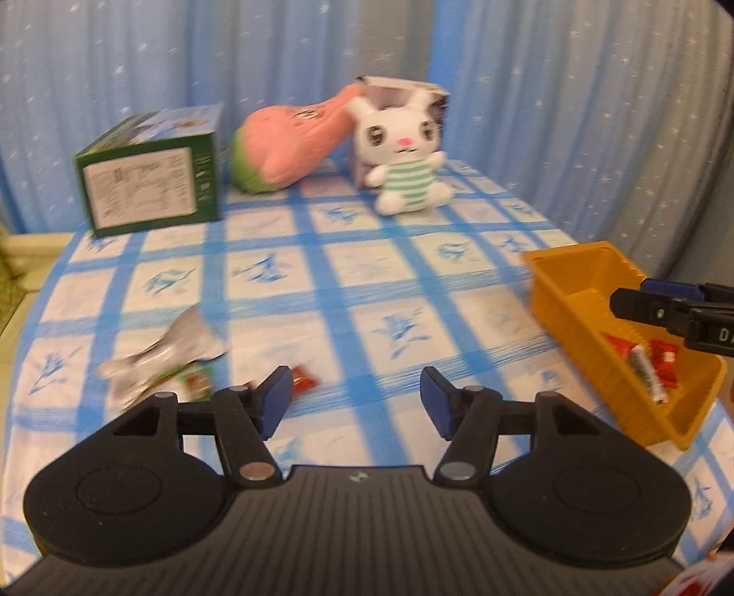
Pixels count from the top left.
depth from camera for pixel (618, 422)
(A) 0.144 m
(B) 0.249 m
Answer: (B)
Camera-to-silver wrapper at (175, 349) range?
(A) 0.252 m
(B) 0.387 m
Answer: (A)
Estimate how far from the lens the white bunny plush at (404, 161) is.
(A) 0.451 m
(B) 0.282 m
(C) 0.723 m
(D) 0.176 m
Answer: (A)
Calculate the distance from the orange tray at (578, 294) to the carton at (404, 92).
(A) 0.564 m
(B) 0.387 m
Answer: (B)
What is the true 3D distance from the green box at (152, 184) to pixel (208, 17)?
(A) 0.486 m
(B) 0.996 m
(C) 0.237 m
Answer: (A)
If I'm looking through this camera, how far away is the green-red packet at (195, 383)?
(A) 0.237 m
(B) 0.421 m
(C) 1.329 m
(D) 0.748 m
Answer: (A)
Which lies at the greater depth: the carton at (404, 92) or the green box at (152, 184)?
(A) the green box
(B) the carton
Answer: (B)
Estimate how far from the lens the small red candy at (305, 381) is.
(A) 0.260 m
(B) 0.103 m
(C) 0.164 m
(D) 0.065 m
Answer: (A)
